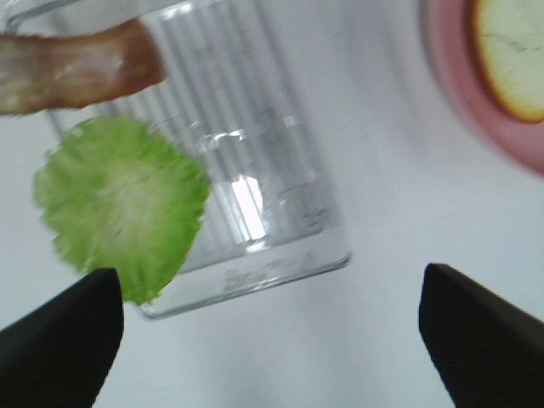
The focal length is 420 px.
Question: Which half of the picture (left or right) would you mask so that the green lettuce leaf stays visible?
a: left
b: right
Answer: b

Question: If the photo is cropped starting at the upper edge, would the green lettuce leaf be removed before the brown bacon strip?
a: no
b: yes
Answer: a

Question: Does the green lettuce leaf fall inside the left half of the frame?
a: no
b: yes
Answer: b

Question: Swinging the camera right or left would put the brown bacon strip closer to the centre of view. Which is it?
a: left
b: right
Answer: a

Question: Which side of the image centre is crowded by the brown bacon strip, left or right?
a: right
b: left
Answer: b

